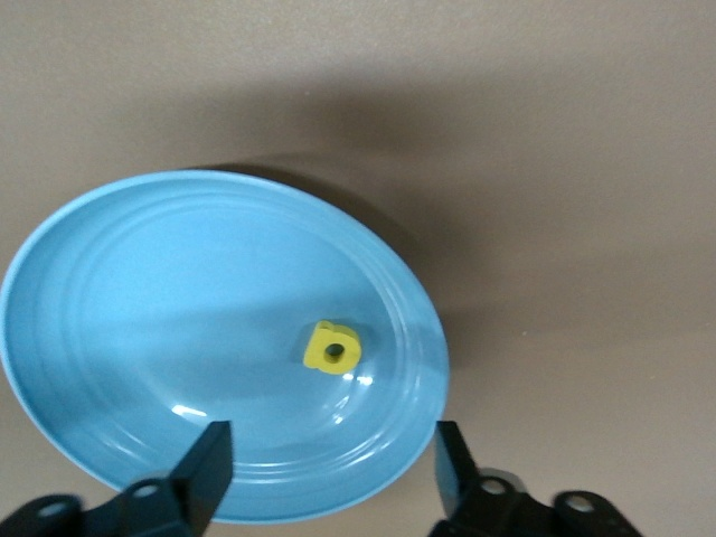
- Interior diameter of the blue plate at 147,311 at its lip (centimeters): 18.7
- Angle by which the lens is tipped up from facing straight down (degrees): 25
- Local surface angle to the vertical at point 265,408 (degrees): 89
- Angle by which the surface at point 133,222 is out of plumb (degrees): 70
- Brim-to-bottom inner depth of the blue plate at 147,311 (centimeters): 2.1
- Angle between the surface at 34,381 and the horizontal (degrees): 41
